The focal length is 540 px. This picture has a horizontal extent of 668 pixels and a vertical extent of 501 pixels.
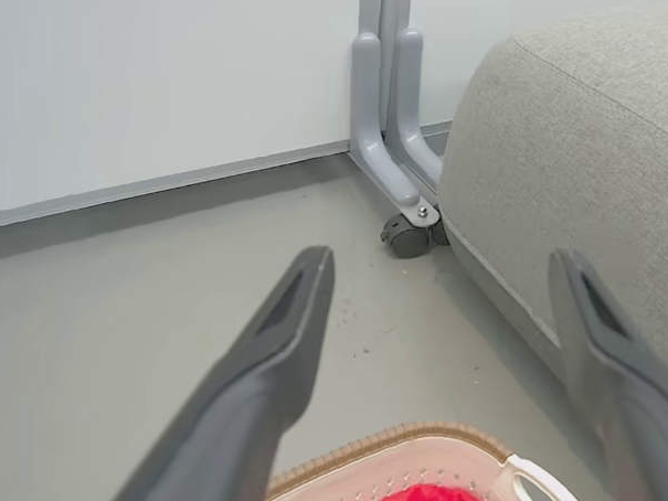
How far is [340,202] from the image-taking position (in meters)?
0.810

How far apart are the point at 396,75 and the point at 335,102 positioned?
95 mm

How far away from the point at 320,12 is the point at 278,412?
2.179 ft

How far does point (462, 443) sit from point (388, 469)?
58 millimetres

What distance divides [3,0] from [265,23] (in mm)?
253

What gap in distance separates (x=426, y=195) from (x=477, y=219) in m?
0.197

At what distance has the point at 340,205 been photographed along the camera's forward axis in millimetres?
806

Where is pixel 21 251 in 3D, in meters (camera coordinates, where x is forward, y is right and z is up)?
(0.729, -0.382, 0.000)

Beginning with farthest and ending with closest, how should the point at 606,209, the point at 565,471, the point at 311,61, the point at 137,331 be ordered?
the point at 311,61 > the point at 137,331 > the point at 565,471 > the point at 606,209

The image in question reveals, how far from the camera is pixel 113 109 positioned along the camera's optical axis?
2.104ft

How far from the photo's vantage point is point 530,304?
49.7cm

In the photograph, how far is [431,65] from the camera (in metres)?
0.777

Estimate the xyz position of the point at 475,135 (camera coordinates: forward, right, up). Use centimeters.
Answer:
(52.2, 14.1, 11.6)

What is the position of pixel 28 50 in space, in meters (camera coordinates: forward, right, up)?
(0.570, -0.298, 0.198)

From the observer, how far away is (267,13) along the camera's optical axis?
0.639 metres

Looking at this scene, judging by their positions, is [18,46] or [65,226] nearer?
[18,46]

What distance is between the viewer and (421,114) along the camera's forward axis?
827 mm

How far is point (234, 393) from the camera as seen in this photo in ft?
0.244

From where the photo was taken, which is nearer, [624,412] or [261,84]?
[624,412]

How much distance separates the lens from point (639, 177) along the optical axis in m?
0.364

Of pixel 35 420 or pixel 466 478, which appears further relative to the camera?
pixel 35 420

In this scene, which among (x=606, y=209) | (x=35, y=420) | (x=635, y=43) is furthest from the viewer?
(x=35, y=420)

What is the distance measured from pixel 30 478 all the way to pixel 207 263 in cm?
29.3
